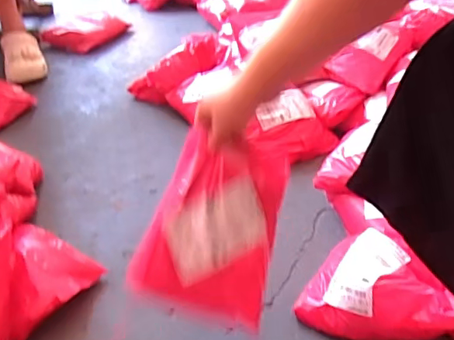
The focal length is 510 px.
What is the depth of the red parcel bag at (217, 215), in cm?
60.9
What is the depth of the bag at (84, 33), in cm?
158.2
